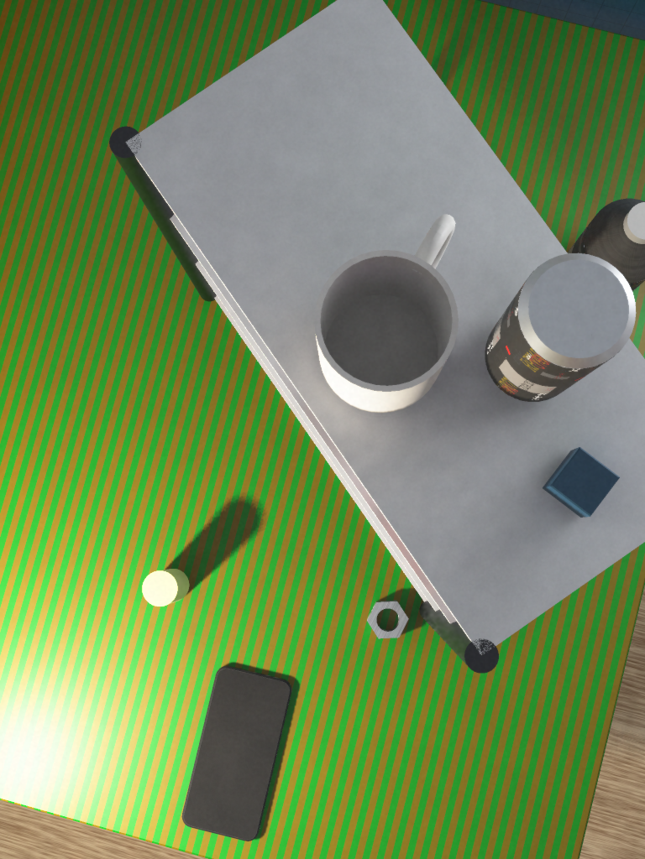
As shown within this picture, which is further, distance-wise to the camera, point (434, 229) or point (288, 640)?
point (288, 640)

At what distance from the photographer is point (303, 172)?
65.5cm

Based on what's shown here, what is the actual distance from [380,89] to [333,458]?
32.9 centimetres

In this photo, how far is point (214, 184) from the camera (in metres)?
0.656

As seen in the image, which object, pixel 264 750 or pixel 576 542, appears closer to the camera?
pixel 576 542

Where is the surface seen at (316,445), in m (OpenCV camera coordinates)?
(-0.006, 0.015, 1.042)

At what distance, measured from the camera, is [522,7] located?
1108mm

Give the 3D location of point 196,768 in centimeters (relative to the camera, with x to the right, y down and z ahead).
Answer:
(-11.2, 30.2, 100.9)

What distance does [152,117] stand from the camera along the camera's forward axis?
42.34 inches

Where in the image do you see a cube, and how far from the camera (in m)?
[580, 482], 0.608 m

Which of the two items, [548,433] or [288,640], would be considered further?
[288,640]

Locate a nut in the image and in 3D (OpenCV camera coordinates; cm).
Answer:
(396,628), at (6.6, 17.7, 100.8)

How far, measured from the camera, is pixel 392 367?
0.639 metres

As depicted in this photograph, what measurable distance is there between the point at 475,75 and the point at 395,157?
1.526 ft

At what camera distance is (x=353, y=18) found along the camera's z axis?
2.176 feet

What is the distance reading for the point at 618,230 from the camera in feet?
2.961

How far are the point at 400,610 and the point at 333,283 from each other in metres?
0.512

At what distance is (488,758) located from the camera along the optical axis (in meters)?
1.012

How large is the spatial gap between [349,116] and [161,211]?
0.559 feet
